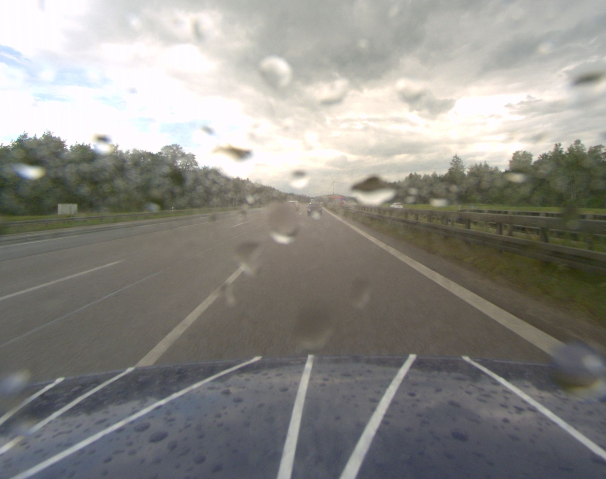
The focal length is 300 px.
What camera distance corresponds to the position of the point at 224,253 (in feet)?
33.7

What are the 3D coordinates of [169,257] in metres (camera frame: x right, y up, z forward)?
(-4.17, -0.54, 9.72)

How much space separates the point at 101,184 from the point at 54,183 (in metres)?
5.42

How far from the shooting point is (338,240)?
12.6 m

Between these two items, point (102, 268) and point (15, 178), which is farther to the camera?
point (15, 178)

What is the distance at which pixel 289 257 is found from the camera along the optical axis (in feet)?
30.0

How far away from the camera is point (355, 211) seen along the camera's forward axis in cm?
2641

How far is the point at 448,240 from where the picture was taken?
27.0ft

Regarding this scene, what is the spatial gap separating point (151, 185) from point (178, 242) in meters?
57.0

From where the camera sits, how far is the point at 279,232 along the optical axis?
53.7 ft

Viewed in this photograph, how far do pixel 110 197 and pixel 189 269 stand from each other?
44470mm

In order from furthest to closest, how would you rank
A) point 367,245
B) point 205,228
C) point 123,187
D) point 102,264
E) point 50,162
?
point 123,187
point 50,162
point 205,228
point 367,245
point 102,264

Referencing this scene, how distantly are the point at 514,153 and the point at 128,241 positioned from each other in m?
87.3

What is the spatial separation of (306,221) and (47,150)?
39663 mm

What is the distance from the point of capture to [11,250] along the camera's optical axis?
1264 centimetres

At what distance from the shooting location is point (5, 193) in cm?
3126

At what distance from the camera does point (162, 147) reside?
253 feet

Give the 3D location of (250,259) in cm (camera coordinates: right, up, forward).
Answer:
(-153, -56, 897)

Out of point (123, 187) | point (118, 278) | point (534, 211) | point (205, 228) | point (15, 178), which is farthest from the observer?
point (123, 187)

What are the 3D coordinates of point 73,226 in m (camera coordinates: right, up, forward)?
(-18.78, 1.17, 25.20)

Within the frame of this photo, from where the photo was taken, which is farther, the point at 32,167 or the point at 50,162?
the point at 50,162

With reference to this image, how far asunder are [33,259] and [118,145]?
73819 millimetres

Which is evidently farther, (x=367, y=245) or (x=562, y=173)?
(x=562, y=173)
